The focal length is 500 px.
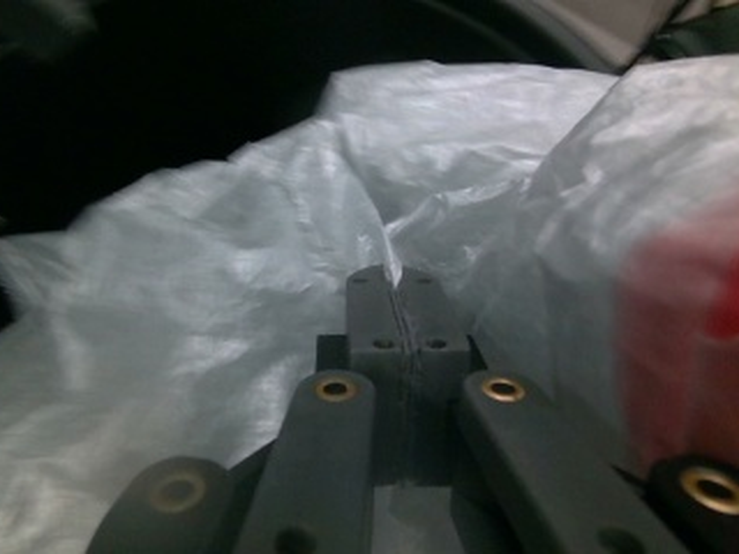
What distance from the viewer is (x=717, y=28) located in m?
0.974

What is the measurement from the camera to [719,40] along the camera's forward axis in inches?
37.81

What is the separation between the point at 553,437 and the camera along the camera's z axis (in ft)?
0.208

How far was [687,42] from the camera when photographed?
961 mm

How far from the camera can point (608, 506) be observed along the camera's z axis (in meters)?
0.053

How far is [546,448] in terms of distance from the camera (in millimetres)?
61
